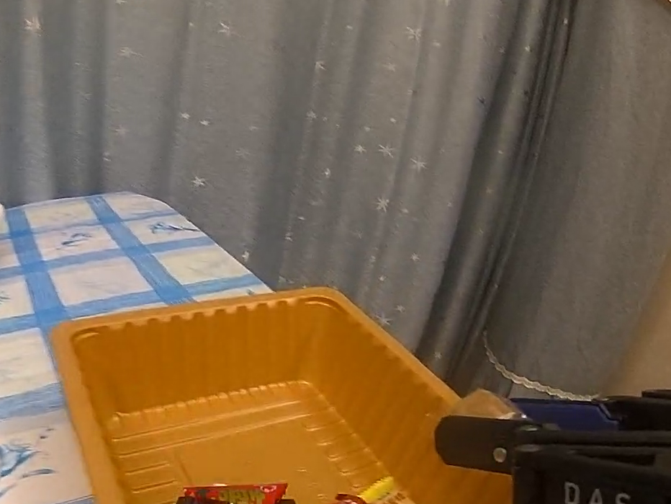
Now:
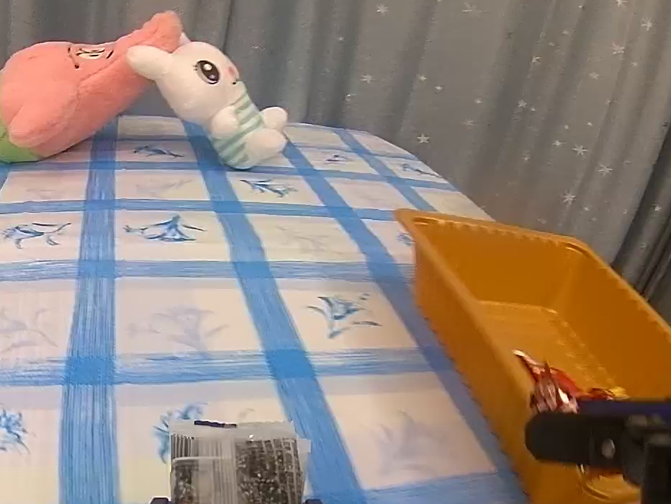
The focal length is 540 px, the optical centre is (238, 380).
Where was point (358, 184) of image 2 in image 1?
[86, 269]
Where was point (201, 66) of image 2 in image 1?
out of view
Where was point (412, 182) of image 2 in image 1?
[158, 247]
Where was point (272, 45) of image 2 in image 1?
[7, 122]
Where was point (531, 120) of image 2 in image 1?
[325, 131]
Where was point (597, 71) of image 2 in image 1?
[393, 61]
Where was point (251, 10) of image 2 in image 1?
out of view
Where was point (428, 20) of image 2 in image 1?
[181, 51]
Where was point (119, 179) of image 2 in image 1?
out of view
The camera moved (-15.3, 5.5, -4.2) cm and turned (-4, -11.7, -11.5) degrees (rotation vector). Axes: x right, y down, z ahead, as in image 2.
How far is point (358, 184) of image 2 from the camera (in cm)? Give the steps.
Match in image 1: (86, 269)
Lens distortion: too large to triangulate
Depth ~ 57.2 cm
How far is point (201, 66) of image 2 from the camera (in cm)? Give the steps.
Match in image 1: out of view, so can't triangulate
Depth ~ 46.8 cm
